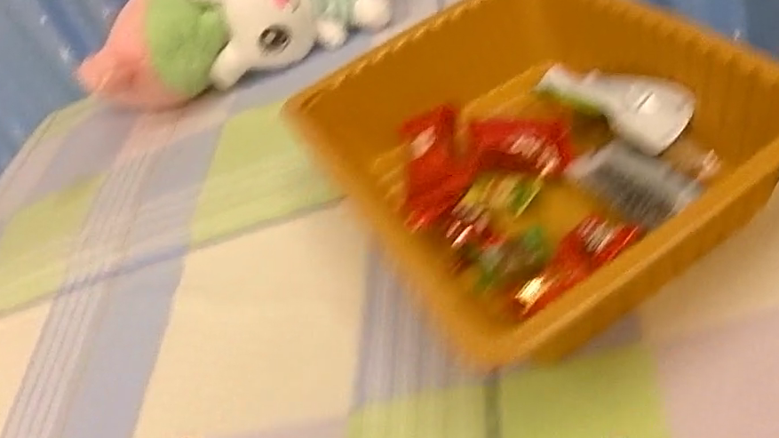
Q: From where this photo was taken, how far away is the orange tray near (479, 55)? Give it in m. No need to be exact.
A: approximately 0.45 metres
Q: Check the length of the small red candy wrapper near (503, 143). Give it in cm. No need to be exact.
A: approximately 6 centimetres
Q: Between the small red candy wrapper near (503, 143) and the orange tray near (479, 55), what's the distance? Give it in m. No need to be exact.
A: approximately 0.11 metres
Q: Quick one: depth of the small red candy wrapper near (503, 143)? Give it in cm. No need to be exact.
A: approximately 37 centimetres
